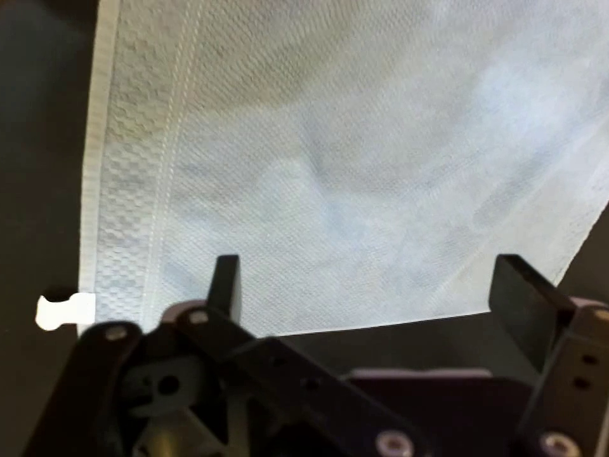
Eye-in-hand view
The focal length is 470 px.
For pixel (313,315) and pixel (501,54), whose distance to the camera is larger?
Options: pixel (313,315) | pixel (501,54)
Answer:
pixel (313,315)
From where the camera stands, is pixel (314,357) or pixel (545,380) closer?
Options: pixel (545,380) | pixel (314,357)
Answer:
pixel (545,380)
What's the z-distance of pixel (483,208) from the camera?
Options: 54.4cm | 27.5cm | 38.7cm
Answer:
54.4cm
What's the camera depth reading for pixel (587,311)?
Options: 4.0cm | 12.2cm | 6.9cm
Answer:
12.2cm
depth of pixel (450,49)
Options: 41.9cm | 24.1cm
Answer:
41.9cm
